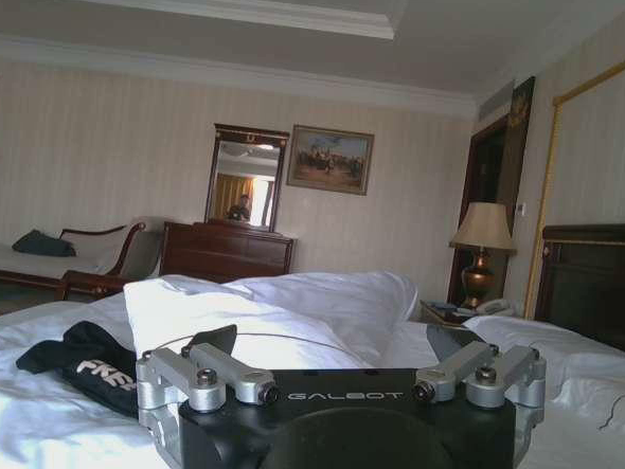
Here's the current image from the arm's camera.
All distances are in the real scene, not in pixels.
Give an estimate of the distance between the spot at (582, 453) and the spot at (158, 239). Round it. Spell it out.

eleven feet

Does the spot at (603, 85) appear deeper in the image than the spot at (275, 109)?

nope

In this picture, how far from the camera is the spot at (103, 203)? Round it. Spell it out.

thirteen feet

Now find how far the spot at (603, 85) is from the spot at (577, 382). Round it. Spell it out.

five feet

